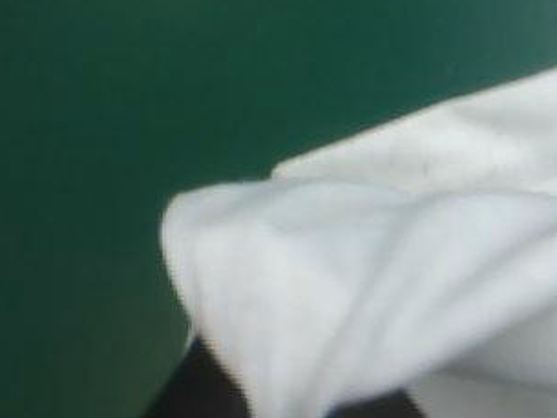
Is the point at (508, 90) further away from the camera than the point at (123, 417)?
no
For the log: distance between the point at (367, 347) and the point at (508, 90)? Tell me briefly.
Estimated: 5.0 in.
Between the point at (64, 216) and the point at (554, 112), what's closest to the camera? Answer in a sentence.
The point at (554, 112) is nearer the lens.
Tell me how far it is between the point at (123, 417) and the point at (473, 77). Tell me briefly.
Looks like 5.2 in.
